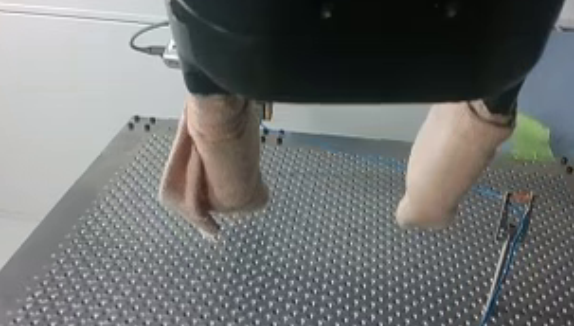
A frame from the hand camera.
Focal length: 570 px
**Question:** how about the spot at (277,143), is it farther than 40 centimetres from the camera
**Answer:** Yes

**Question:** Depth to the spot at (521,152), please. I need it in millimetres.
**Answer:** 1018

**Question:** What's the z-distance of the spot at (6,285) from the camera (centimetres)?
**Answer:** 69.5

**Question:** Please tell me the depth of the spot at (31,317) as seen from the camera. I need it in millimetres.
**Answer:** 653

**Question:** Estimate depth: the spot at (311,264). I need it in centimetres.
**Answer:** 74.3

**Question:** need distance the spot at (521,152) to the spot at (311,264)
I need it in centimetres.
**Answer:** 49.9

